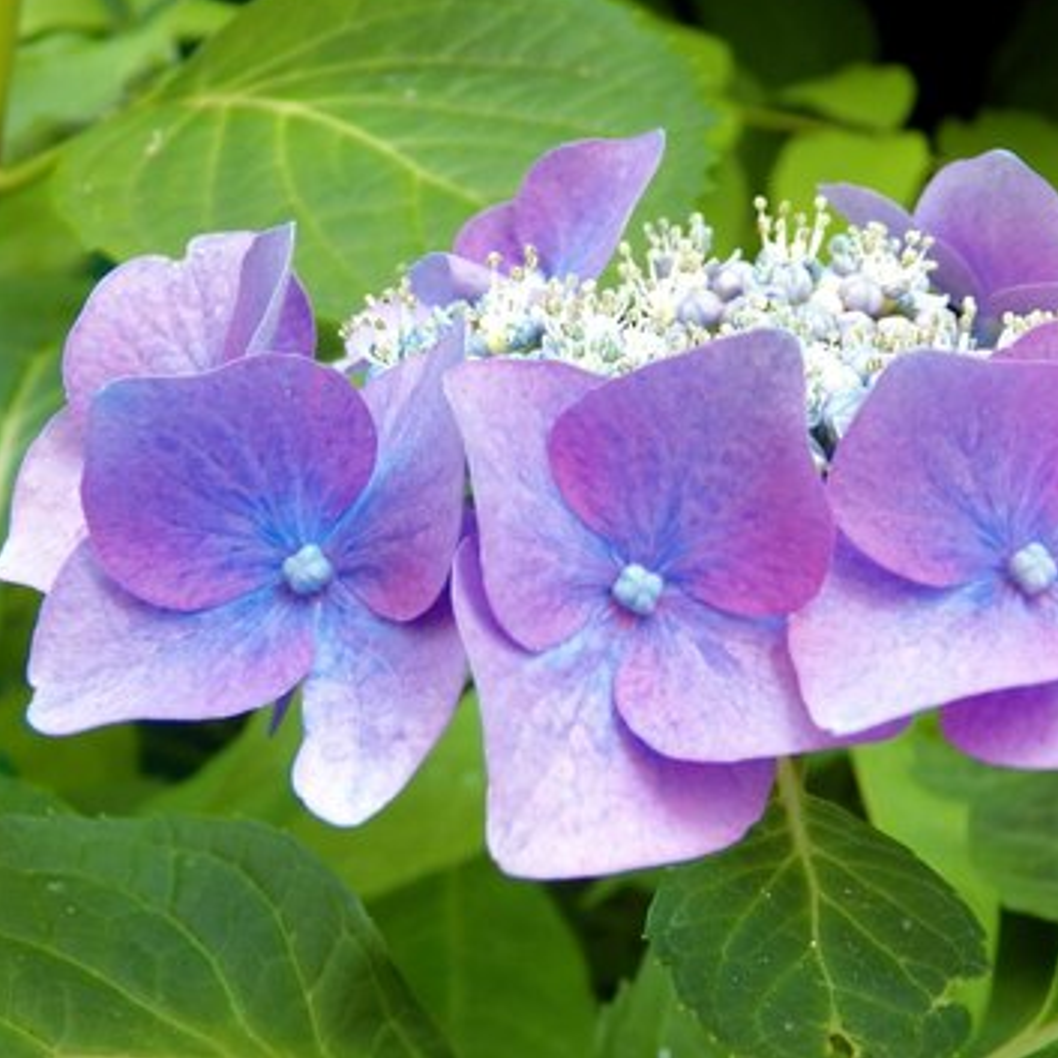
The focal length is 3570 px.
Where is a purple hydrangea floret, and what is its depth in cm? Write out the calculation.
Pixel: (268, 567)
Edge pixels: (40, 627), (460, 514)
Apparent span = sqrt((460 - 40)^2 + (627 - 514)^2) = 435 px
True span ≈ 4.1 cm
Depth = focal length * true span / apparent span = 3570 * 4.1 / 435 = 33.6 cm
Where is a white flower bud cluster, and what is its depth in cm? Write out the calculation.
Pixel: (702, 307)
Edge pixels: (343, 331), (966, 307)
Apparent span = sqrt((966 - 343)^2 + (331 - 307)^2) = 623 px
True span ≈ 6.2 cm
Depth = focal length * true span / apparent span = 3570 * 6.2 / 623 = 35.5 cm
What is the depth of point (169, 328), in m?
0.368
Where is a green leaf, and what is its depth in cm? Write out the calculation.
Pixel: (382, 112)
Edge pixels: (58, 190), (675, 52)
Apparent span = sqrt((675 - 58)^2 + (190 - 52)^2) = 632 px
True span ≈ 9.1 cm
Depth = focal length * true span / apparent span = 3570 * 9.1 / 632 = 51.4 cm
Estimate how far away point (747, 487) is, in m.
0.324
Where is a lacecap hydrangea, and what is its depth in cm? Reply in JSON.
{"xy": [819, 540], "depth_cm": 32.3}
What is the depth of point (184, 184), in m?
0.503
